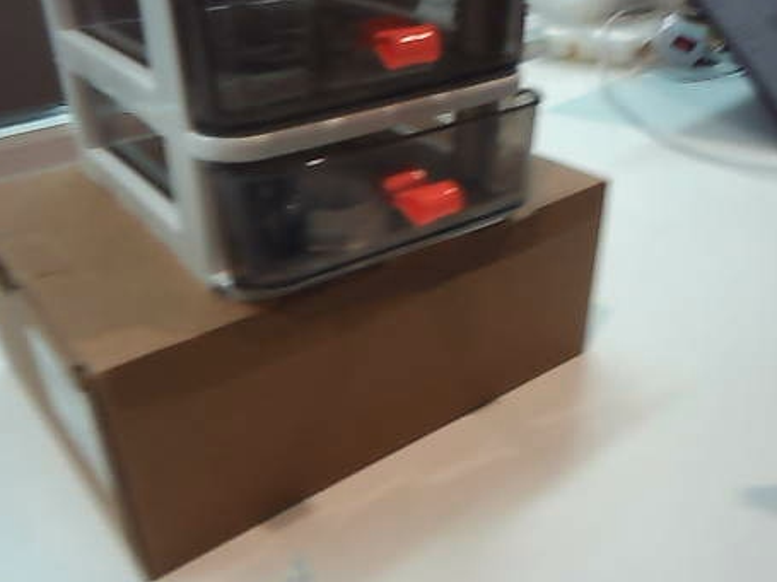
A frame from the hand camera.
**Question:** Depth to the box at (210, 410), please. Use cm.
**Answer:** Estimated at 26.1 centimetres.

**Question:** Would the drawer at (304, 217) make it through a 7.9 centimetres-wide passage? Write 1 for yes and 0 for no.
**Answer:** 1

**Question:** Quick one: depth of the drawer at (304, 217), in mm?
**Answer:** 253 millimetres from the camera.

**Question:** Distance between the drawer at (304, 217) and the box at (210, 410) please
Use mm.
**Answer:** I'd say 72 millimetres.

